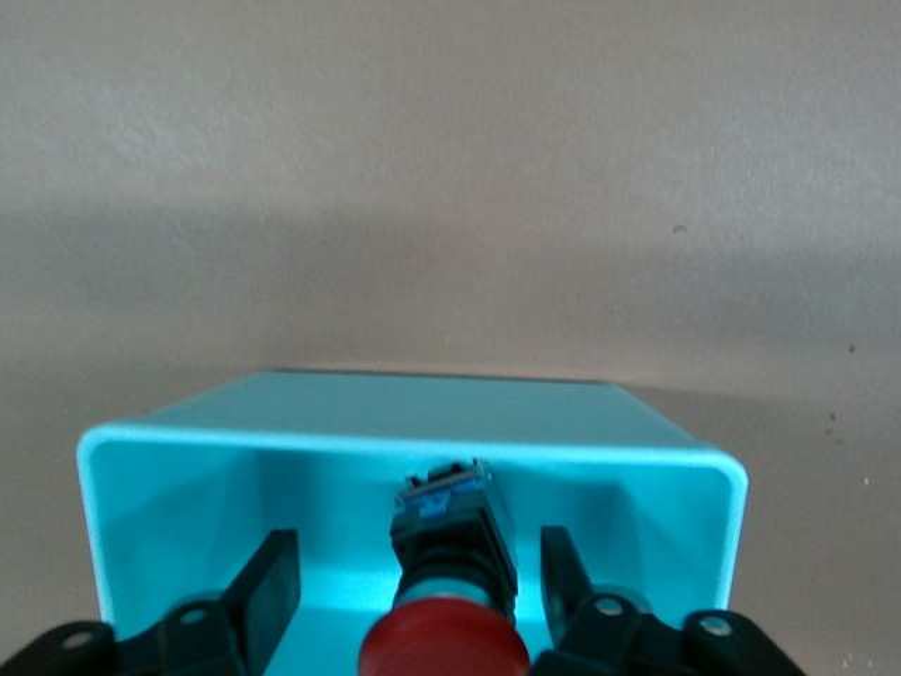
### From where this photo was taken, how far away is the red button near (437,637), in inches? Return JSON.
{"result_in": 4.5}

